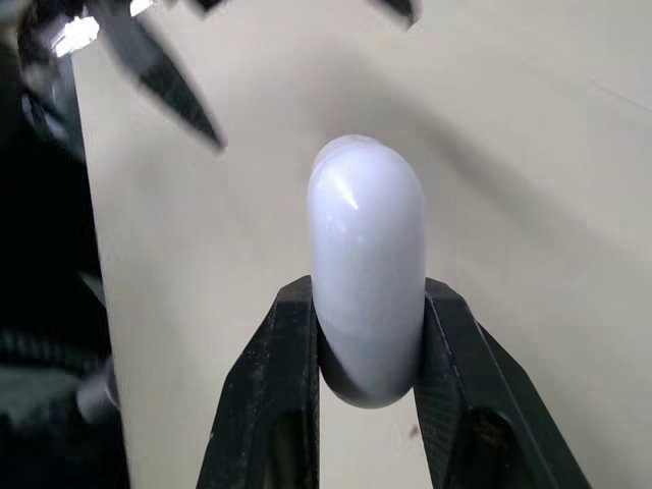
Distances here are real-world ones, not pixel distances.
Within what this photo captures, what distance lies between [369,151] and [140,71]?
106mm

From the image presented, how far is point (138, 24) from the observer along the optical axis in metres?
0.136

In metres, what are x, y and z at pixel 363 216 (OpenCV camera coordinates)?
(0.006, -0.005, 0.064)

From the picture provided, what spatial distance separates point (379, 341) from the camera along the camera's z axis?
68mm

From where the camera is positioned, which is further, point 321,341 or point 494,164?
point 494,164

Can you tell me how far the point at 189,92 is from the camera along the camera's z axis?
13.6 centimetres

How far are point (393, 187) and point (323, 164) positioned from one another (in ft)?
0.043

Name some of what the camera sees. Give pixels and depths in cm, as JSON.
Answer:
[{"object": "lid closed", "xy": [367, 234], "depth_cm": 6.4}]

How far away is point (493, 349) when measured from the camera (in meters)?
0.065

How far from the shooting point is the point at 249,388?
6.1cm

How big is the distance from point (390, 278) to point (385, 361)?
15mm

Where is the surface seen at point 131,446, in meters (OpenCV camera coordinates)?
(-0.117, 0.120, 0.235)

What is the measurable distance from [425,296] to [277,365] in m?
0.031

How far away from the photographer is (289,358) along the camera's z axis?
0.205 feet

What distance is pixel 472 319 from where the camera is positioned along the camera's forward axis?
70 mm

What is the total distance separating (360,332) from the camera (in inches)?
2.68

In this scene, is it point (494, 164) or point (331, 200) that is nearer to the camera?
point (331, 200)

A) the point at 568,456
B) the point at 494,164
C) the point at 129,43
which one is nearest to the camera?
the point at 568,456
